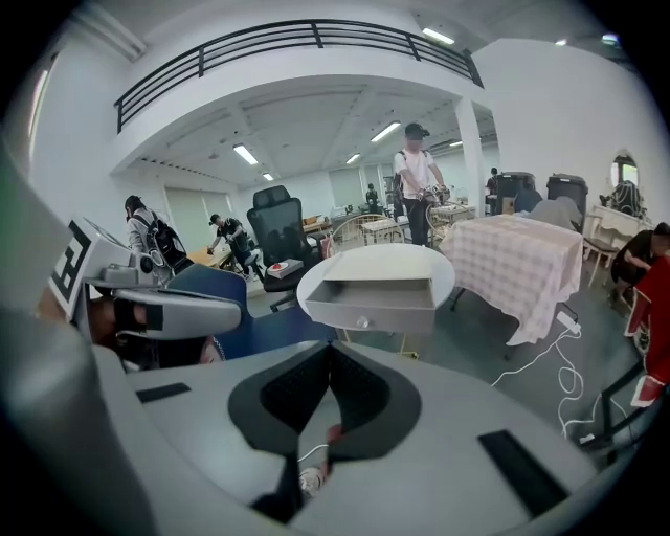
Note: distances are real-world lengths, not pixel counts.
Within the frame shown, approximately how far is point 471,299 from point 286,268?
5.082ft

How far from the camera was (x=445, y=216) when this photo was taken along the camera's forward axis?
2.175 m

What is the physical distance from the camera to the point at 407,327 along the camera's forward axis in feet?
0.769

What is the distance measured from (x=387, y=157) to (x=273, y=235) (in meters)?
5.740

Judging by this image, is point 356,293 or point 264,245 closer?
point 356,293

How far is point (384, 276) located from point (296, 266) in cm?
102.2

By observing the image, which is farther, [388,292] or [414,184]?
[414,184]

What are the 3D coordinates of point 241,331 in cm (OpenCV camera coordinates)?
(-40.1, 28.2, 59.8)

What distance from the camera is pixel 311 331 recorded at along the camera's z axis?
62.9cm

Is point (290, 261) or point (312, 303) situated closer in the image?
point (312, 303)

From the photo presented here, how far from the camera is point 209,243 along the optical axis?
12.456 ft

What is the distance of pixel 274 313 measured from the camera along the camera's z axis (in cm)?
79.5

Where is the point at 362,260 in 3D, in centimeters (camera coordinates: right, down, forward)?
(7.6, -1.6, 41.6)

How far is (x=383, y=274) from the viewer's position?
0.313 meters

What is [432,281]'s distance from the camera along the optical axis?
1.188 feet

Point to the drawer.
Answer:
(372, 305)

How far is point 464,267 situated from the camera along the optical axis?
797mm

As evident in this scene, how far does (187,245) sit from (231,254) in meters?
1.167
